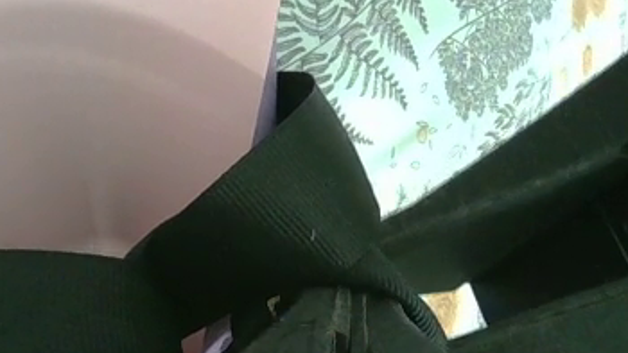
L/R offset to the ribbon located at <259, 219>: left 16 mm
